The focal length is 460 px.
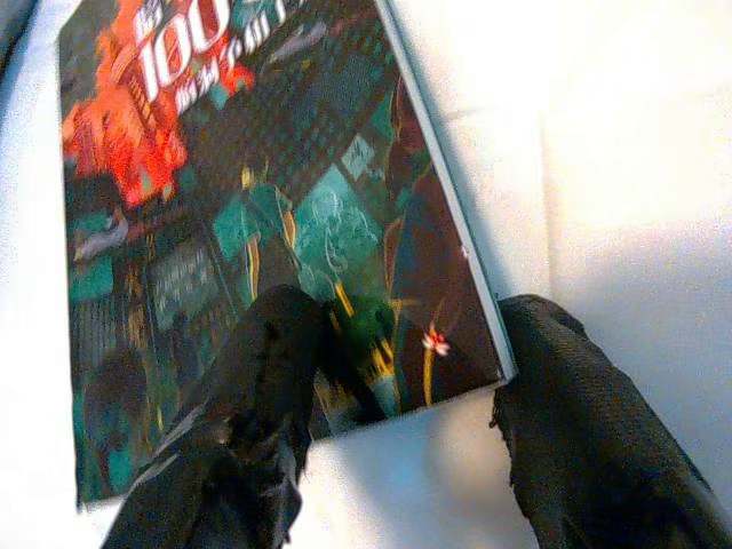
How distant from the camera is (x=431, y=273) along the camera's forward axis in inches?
3.63

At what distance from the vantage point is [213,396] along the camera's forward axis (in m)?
0.065

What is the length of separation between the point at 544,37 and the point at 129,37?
165 mm

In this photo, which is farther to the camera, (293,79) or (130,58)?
(130,58)

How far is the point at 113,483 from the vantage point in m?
0.142

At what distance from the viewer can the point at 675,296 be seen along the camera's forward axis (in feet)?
0.295

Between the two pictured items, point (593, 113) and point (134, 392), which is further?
point (134, 392)

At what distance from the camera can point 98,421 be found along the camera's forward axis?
0.152 m

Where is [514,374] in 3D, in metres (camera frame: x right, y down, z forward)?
(0.027, 0.018, 0.083)

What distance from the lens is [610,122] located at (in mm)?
102

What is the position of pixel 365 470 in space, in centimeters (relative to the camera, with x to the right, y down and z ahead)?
(0.0, 4.8, 11.2)

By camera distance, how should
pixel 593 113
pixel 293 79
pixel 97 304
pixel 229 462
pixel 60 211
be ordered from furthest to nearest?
pixel 60 211
pixel 97 304
pixel 293 79
pixel 593 113
pixel 229 462

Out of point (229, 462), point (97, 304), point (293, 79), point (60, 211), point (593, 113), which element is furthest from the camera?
point (60, 211)

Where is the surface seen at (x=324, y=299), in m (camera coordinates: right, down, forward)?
(-0.010, 0.007, 0.112)

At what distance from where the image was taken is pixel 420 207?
0.314 ft

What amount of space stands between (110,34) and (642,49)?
0.203 metres

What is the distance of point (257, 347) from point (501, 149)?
7.4 centimetres

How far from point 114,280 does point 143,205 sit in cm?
2.8

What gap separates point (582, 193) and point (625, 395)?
0.052m

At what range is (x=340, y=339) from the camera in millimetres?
103

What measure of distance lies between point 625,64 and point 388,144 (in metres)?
0.056

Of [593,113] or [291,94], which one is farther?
[291,94]

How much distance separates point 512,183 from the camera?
10.8 centimetres
